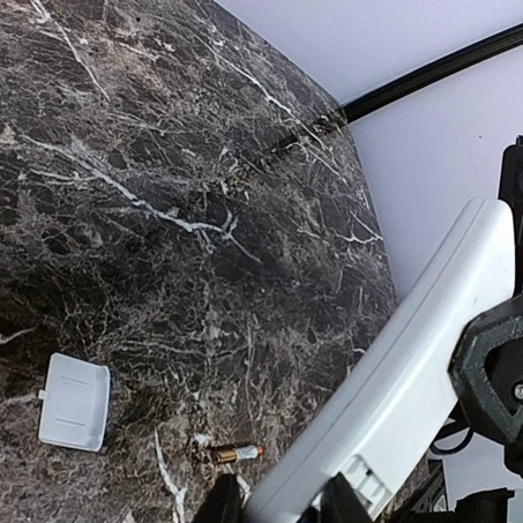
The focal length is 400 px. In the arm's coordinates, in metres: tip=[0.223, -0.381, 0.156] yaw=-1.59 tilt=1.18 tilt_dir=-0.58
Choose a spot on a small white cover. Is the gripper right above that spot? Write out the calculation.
Small white cover: at (75, 397)
Spot straight below the gripper: (281, 488)
Error right in the image: about 0.003 m
Error up in the image: about 0.037 m
Image right, in the arm's axes = (cos(yaw), sin(yaw)) = (cos(-1.59), sin(-1.59)) = (-0.019, -1.000)
Image up, in the arm's axes = (-sin(yaw), cos(yaw)) = (1.000, -0.019)
Move = error right * image right + error up * image up = 0.003 * (-0.019, -1.000) + 0.037 * (1.000, -0.019) = (0.037, -0.004) m
New position = tip + move = (0.223, -0.381) + (0.037, -0.004) = (0.260, -0.385) m
Length of the move = sqrt(0.037^2 + (-0.004)^2) = 0.037 m
Lined up (within 0.02 m)? 0.037 >= 0.02, so no
